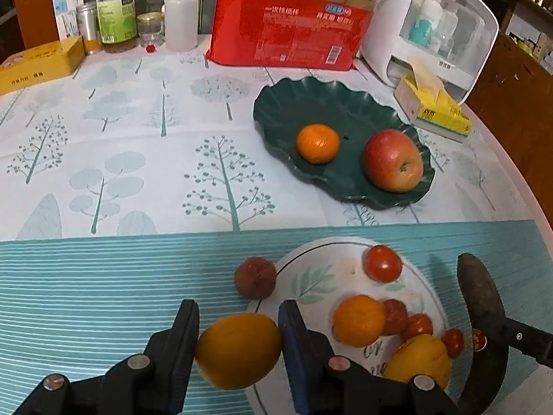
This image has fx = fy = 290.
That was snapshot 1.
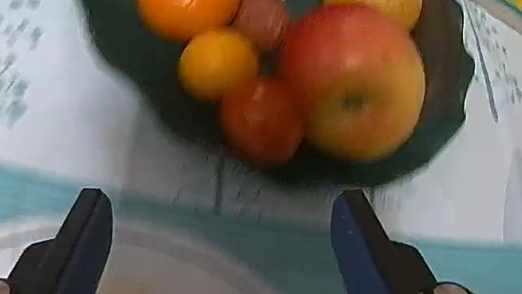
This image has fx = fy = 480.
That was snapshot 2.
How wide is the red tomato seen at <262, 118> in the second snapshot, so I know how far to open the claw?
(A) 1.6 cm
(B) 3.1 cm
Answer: B
